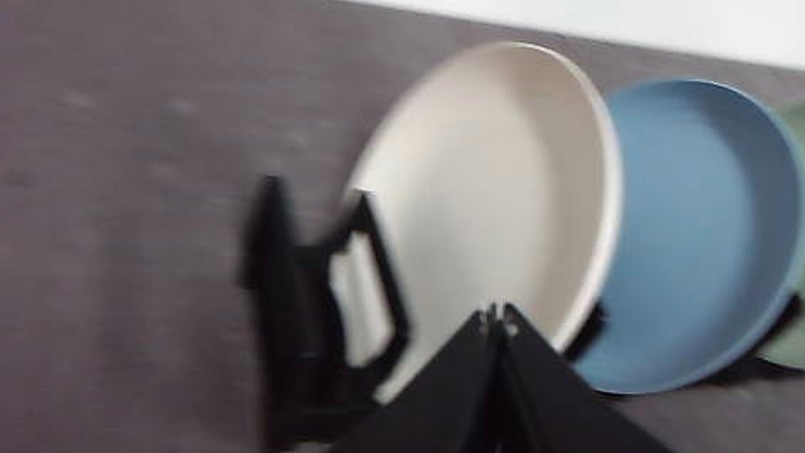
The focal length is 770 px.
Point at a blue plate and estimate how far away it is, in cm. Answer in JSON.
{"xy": [714, 234], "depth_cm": 45.7}
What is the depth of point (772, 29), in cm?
100.2
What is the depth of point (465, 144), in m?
0.46
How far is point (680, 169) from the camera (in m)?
0.49
